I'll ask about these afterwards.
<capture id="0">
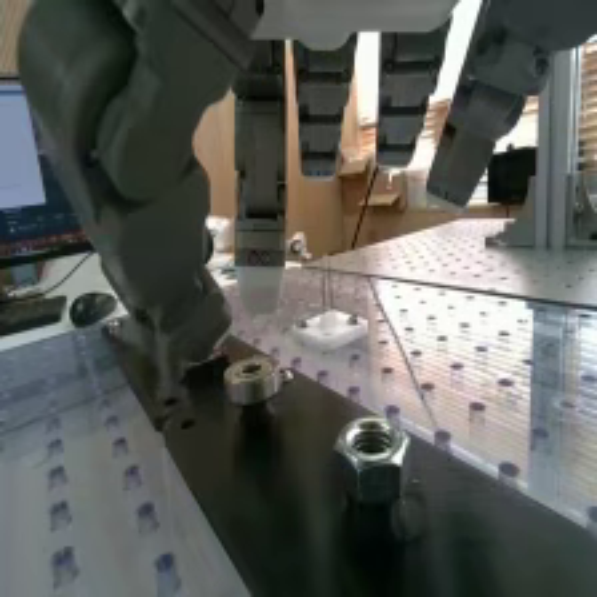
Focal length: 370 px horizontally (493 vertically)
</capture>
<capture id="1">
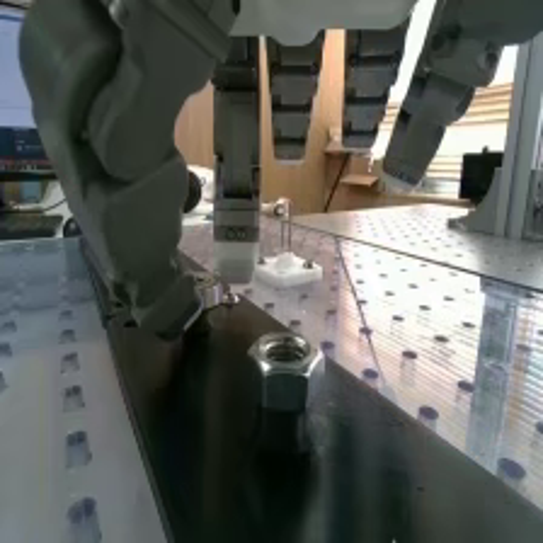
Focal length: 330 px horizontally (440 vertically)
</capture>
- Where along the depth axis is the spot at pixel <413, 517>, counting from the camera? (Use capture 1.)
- around 6.8cm
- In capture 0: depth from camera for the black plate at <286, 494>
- around 11.2cm
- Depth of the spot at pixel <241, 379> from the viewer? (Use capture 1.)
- around 11.2cm
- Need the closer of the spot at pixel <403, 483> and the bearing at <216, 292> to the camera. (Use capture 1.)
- the spot at pixel <403, 483>
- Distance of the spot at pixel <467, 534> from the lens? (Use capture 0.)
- around 9.1cm
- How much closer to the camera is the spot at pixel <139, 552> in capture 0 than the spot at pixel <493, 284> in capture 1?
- 11.9cm
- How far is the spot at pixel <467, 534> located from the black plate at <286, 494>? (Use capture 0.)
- around 5.1cm
